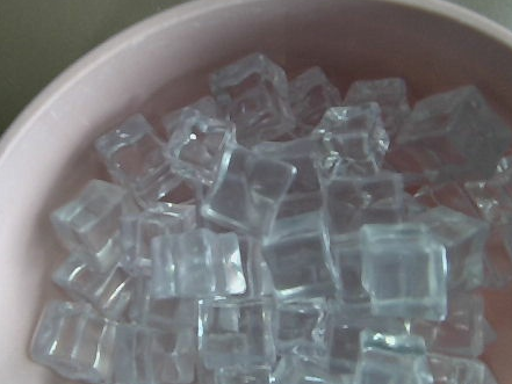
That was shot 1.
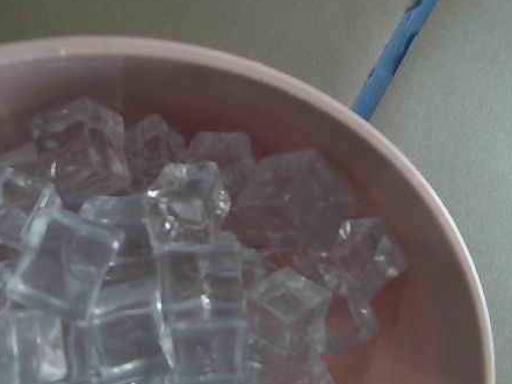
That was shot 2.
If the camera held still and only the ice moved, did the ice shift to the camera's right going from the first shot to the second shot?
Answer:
No.
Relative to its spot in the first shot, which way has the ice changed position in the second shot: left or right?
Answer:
Left.
